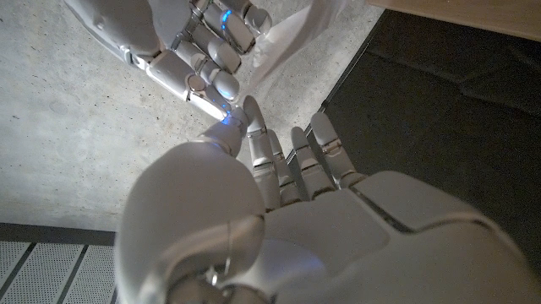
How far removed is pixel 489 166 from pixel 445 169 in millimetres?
59

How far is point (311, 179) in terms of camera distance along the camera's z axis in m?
0.13

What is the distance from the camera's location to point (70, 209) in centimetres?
96.2

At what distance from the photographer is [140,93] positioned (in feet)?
2.27

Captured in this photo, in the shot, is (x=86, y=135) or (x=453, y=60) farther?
(x=86, y=135)

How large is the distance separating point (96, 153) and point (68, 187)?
0.863ft

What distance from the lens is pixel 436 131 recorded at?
0.42 m

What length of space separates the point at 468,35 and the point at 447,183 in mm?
311

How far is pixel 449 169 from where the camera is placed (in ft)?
1.27

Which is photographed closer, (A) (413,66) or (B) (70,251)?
(A) (413,66)

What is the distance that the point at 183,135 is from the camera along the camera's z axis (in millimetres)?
834

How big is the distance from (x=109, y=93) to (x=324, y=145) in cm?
82.4

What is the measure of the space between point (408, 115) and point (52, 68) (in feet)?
3.46

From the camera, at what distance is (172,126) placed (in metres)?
0.80

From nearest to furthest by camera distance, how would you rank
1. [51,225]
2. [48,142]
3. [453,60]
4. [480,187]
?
[480,187]
[453,60]
[48,142]
[51,225]

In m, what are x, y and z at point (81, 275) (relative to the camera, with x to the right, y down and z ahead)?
(-0.906, 0.537, 0.923)

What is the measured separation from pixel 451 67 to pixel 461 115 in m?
0.12

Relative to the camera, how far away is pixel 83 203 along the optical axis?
96.1cm

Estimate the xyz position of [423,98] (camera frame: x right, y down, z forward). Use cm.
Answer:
(39.0, -13.3, 46.6)

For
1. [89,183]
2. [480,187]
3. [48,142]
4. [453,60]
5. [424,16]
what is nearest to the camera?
[480,187]

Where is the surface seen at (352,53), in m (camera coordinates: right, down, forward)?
(0.339, -0.372, 0.738)

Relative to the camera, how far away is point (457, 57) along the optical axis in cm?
42.8

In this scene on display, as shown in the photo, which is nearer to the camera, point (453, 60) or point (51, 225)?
point (453, 60)
